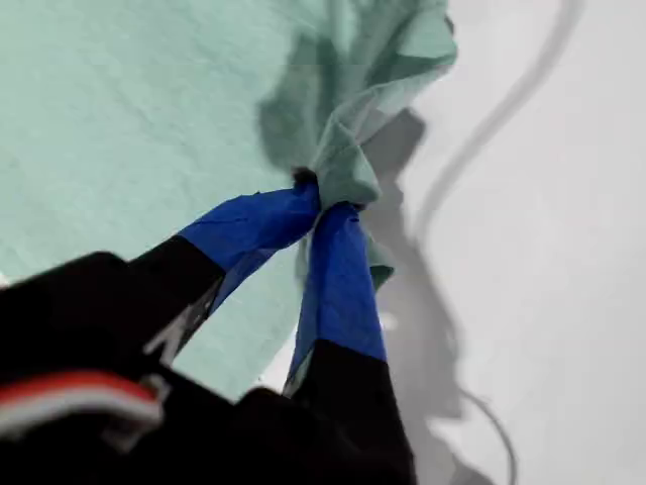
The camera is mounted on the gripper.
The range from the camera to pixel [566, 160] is 24.4cm.
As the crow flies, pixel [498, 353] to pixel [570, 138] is 12.1cm.
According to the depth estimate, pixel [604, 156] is 23.9cm from the camera.
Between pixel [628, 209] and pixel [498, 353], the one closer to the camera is pixel [628, 209].
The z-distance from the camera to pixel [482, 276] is 27.0cm.
